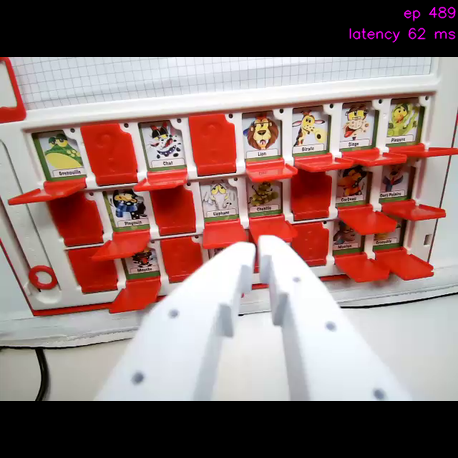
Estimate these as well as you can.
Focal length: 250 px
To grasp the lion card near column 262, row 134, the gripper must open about 2.5 centimetres.
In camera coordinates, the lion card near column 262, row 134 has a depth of 16.3 centimetres.
